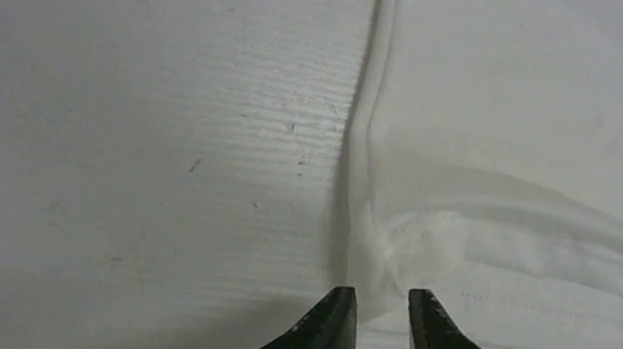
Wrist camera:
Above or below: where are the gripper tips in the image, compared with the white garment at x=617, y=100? Below
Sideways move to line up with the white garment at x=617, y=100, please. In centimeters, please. 8.9 centimeters right
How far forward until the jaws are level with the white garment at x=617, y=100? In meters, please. About 0.097 meters
